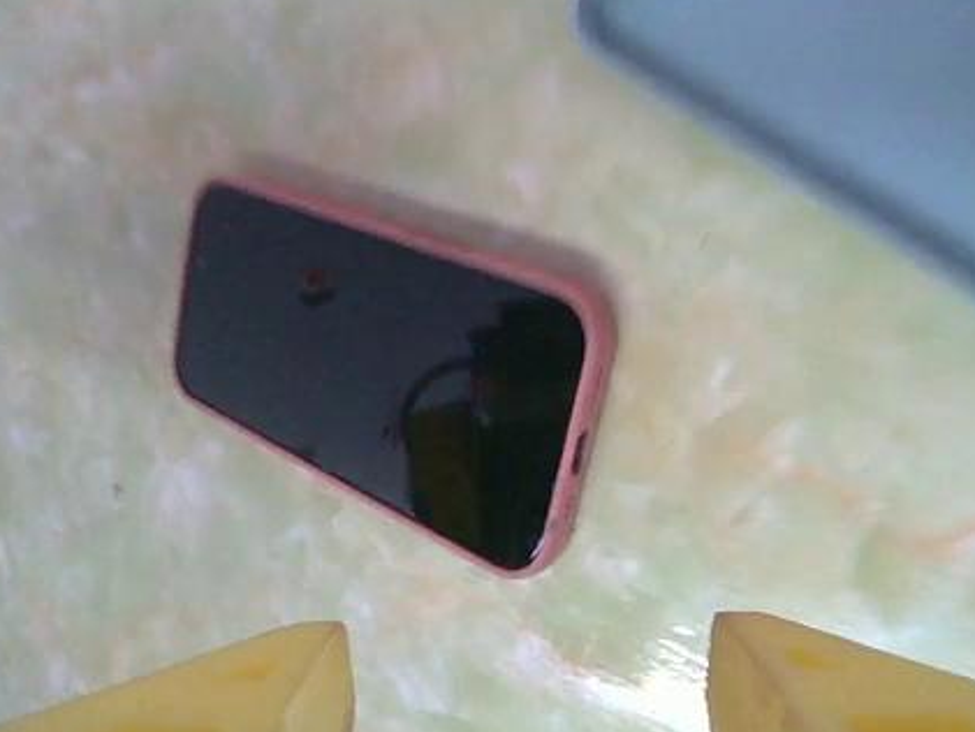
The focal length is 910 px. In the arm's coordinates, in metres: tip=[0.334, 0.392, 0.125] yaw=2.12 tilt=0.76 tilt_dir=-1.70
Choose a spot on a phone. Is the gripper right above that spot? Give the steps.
Phone: at (427, 369)
Going straight down, the gripper lands at: (854, 488)
Offset right in the image ≈ -0.100 m
Offset up in the image ≈ 0.024 m
Image right, in the arm's axes = (cos(yaw), sin(yaw)) = (cos(2.12), sin(2.12)) = (-0.522, 0.853)
Image up, in the arm's axes = (-sin(yaw), cos(yaw)) = (-0.853, -0.522)
Move = offset right × image right + offset up × image up = -0.100 × (-0.522, 0.853) + 0.024 × (-0.853, -0.522) = (0.032, -0.098) m
Target = tip + move = (0.334, 0.392) + (0.032, -0.098) = (0.366, 0.294) m
Length of the move = √(0.032² + (-0.098)²) = 0.103 m
Lined up (within 0.02 m)? 0.103 ≥ 0.02, so no
